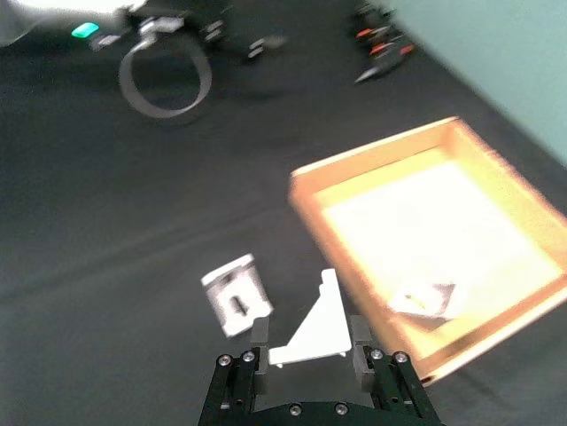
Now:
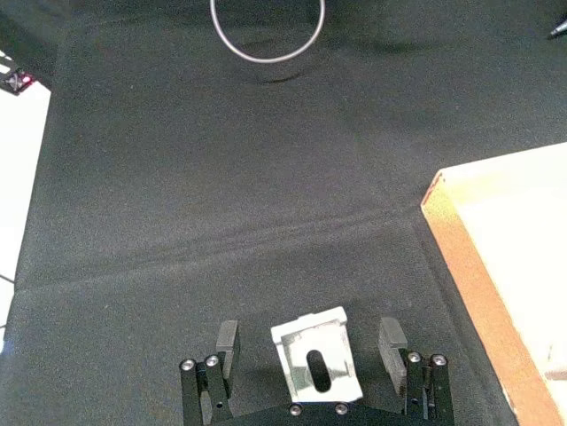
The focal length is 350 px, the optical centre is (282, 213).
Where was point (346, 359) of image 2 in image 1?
[252, 298]
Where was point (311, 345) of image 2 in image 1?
[229, 296]
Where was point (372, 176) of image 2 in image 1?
[256, 184]
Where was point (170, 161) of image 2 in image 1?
[104, 195]
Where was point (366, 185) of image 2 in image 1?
[253, 191]
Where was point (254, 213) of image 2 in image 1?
[176, 221]
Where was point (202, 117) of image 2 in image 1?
[124, 160]
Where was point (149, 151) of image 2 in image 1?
[85, 190]
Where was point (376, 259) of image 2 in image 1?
[265, 237]
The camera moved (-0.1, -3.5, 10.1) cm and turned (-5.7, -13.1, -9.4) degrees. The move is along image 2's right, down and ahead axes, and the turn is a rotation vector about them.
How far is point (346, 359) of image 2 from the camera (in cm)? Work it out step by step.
Match in image 1: (252, 298)
Lens distortion: small
With the camera's turn undone = (252, 298) rotated by (5.7, 13.1, 9.4) degrees = (321, 263)
Disparity in y = 263 - 359 = -96 px
Pixels from centre = 263 - 213 = 50 px
Depth = (focal length * move down - pixels from centre * move ahead) / disparity = (350 * (-3.5) - 50 * 10.1) / (-96) = (-1225 - 505) / (-96) = -1730 / (-96) = 18.0 cm
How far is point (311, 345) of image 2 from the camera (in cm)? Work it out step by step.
Match in image 1: (229, 296)
Lens distortion: small
With the camera's turn undone = (229, 296) rotated by (5.7, 13.1, 9.4) degrees = (300, 256)
Disparity in y = 256 - 345 = -89 px
Pixels from centre = 256 - 213 = 43 px
Depth = (focal length * move down - pixels from centre * move ahead) / disparity = (350 * (-3.5) - 43 * 10.1) / (-89) = (-1225 - 434.3) / (-89) = -1659.3 / (-89) = 18.6 cm
